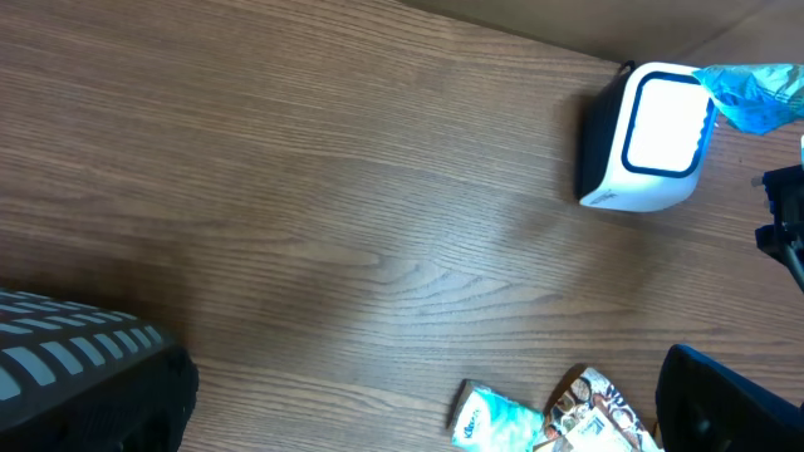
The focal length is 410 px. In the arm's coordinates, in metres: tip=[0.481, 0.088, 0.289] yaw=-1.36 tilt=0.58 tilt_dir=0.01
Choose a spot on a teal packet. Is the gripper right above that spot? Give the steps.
Teal packet: at (495, 426)
Spot straight below the gripper: (362, 296)
Offset right in the picture ≈ 0.119 m
Offset up in the picture ≈ -0.112 m
Picture right, in the arm's axes = (cos(yaw), sin(yaw)) = (cos(-1.36), sin(-1.36)) = (0.209, -0.978)
Picture up, in the arm's axes = (-sin(yaw), cos(yaw)) = (0.978, 0.209)
Move = offset right * picture right + offset up * picture up = 0.119 * (0.209, -0.978) + (-0.112) * (0.978, 0.209) = (-0.085, -0.140) m
Goal = tip + move = (0.481, 0.088) + (-0.085, -0.140) = (0.396, -0.052) m
Distance to move = sqrt((-0.085)^2 + (-0.140)^2) = 0.164 m
Lined up (within 0.02 m)? 0.164 >= 0.02, so no
